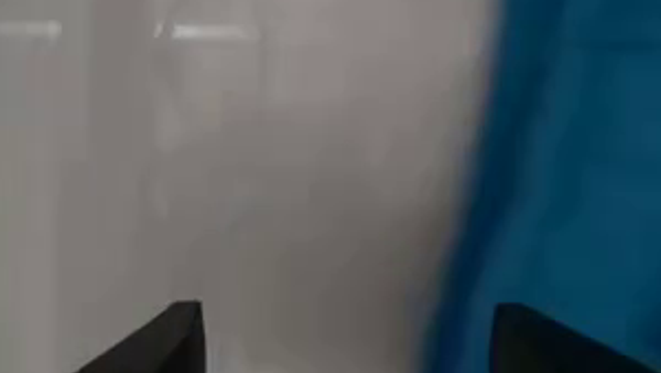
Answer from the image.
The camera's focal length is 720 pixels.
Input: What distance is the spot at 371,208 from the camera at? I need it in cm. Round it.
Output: 16 cm.
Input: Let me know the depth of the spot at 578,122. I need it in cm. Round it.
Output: 16 cm.
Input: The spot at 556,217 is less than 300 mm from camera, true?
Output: Yes.
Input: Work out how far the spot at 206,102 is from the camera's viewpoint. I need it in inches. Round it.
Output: 6 in.
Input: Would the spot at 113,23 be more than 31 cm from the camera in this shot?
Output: No.
